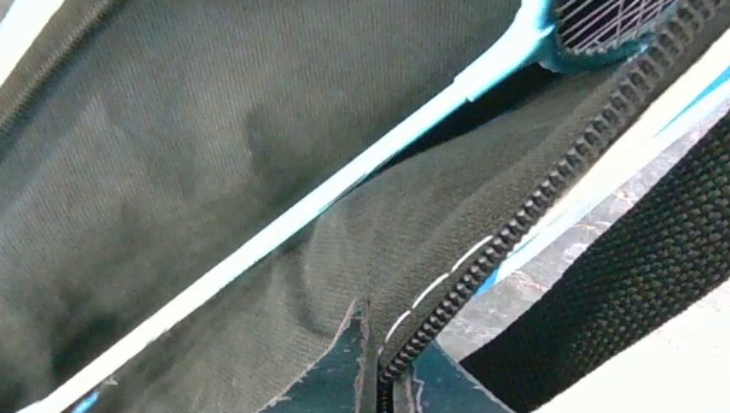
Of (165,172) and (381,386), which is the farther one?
(165,172)

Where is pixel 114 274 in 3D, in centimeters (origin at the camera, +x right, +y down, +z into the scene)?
(-9.6, 2.7, 24.0)

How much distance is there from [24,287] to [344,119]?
0.135 m

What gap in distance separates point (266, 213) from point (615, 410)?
8.30 inches

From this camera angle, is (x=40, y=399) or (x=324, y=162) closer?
(x=324, y=162)

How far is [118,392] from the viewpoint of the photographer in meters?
0.252

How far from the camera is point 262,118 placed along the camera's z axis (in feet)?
0.708

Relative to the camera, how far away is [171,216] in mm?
231

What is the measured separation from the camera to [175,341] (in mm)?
238

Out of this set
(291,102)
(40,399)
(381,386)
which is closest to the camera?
(381,386)

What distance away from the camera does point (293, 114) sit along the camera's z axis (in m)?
0.216

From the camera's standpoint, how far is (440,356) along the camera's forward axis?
0.101 meters

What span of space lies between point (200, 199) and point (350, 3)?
0.088 metres

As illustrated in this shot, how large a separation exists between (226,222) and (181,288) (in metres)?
0.034

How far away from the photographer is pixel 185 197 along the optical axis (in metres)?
0.228

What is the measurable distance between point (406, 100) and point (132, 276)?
0.126 m

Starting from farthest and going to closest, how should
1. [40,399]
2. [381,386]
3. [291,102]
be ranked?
[40,399]
[291,102]
[381,386]

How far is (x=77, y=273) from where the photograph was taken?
23.7 cm

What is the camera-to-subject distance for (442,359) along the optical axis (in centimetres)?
10.0

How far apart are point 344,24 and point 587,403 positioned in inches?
8.99

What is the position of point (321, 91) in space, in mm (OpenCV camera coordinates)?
(-14, -39, 212)

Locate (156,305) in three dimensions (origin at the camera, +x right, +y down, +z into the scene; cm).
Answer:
(-8.2, 3.9, 24.4)

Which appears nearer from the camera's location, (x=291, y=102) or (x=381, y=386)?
(x=381, y=386)
